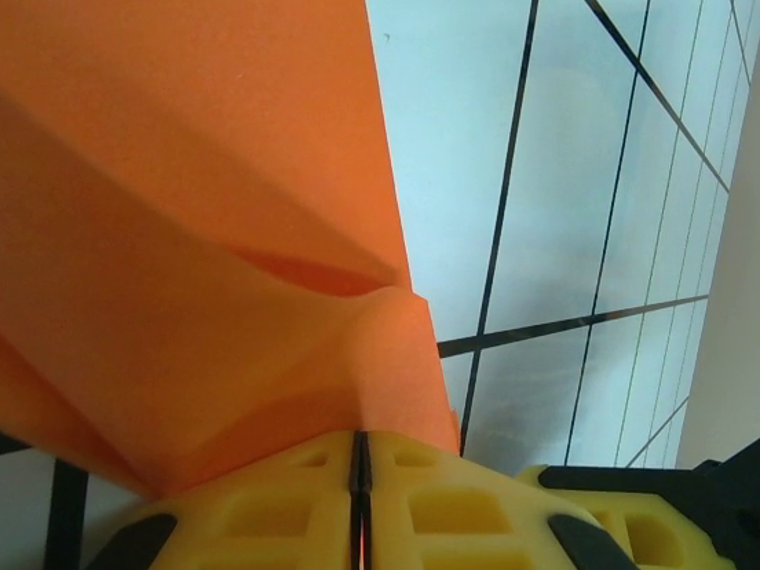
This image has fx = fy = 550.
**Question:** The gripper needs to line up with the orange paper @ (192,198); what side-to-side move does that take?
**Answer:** It's 2.1 centimetres left.

